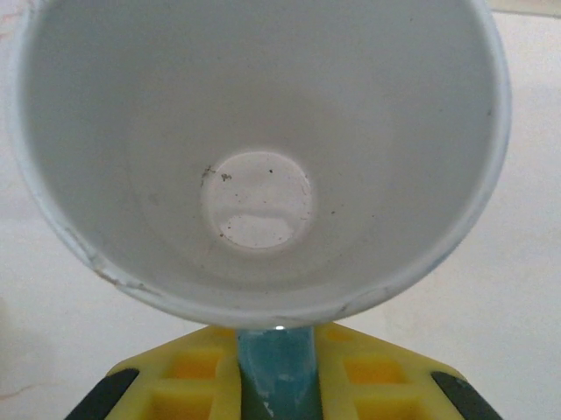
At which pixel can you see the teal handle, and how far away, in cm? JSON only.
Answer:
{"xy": [275, 372], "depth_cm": 6.2}

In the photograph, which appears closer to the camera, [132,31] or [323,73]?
[132,31]

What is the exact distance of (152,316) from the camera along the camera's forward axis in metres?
0.15

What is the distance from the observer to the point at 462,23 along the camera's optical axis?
65 mm

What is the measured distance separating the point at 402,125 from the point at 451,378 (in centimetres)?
5.7

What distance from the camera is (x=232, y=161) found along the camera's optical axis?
142 mm

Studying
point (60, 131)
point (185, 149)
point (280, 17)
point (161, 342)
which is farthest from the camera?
point (161, 342)

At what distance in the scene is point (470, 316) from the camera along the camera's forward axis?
0.525ft

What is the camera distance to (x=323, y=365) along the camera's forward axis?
65mm

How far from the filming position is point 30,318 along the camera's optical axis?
15.1cm

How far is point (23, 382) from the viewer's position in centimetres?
14.6

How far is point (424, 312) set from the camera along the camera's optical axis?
16.0cm

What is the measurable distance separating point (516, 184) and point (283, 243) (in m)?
0.13

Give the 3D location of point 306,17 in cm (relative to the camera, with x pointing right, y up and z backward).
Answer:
(0.7, 4.8, -8.5)

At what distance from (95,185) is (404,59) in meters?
0.07

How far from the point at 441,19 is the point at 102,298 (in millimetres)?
162

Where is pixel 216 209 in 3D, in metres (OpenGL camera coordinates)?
(-0.025, 0.000, -0.138)

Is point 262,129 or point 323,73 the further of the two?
point 262,129
